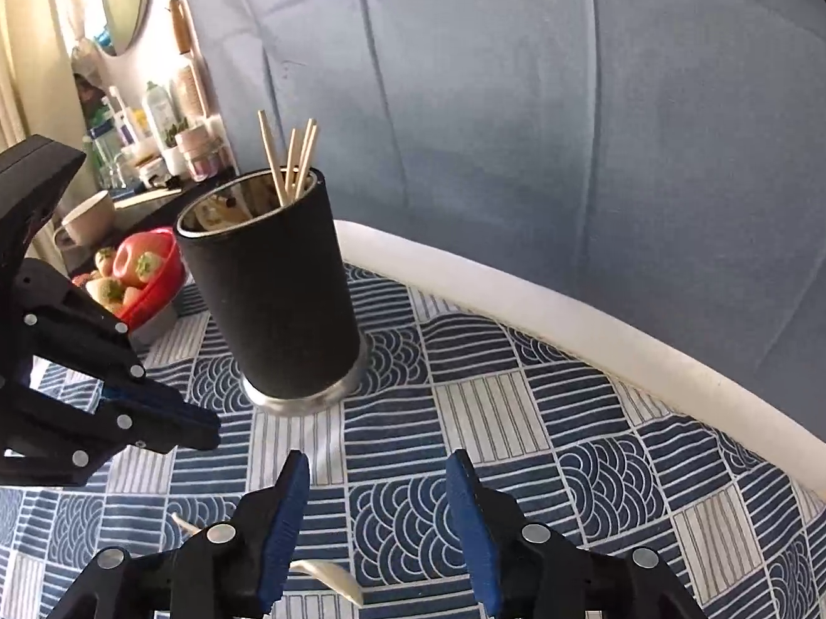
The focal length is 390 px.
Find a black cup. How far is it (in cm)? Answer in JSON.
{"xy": [266, 268], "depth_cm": 21.6}
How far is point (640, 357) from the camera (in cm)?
28.7
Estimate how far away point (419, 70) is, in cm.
27.0
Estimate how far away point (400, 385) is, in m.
0.31
